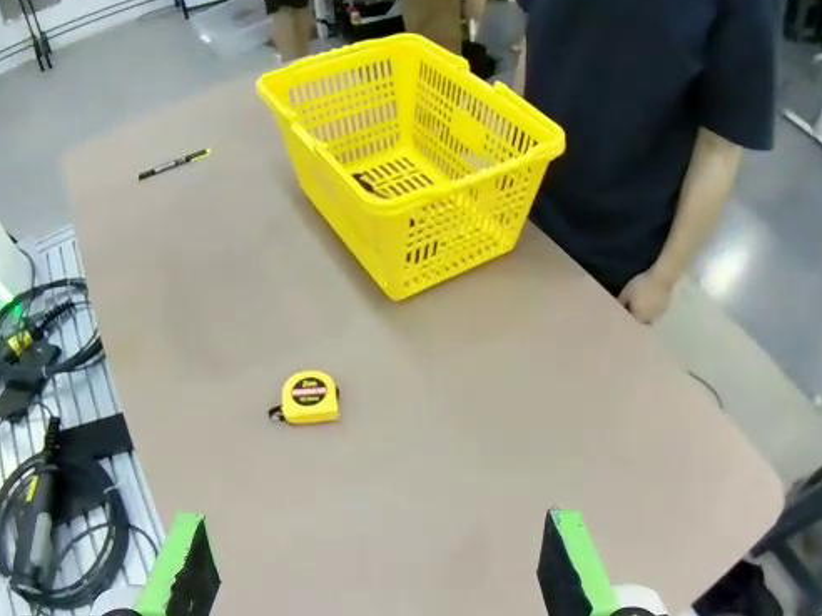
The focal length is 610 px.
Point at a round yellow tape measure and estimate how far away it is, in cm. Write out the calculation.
Pixel: (311, 396)
Endpoints: (281, 398), (338, 398)
Apparent size = 338 - 281 = 57 px
Actual size ≈ 6.1 cm
Distance = focal length * actual size / apparent size = 610 * 6.1 / 57 = 65.3 cm
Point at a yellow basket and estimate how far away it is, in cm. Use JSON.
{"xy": [423, 159], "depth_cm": 90.2}
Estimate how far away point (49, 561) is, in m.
0.674
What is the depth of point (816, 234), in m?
2.081
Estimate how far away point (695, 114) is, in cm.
71.5
